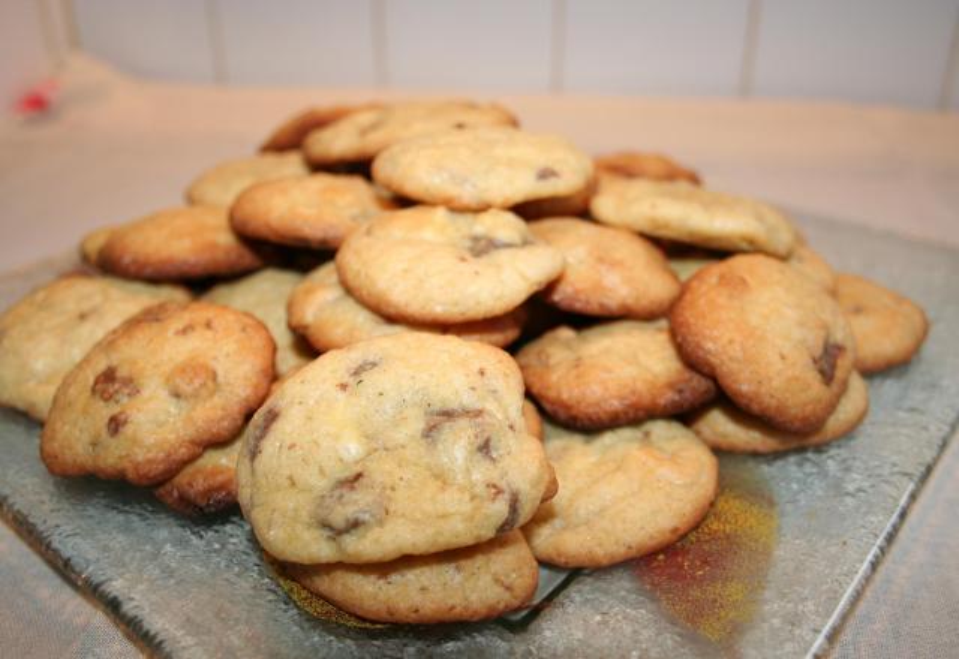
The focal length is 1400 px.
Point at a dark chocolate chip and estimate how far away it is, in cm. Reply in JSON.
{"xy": [447, 418], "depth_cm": 31.8}
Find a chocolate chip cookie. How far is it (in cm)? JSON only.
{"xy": [391, 453], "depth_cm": 31.4}
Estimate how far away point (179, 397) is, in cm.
35.2
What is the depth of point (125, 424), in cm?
34.7
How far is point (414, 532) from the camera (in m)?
0.30
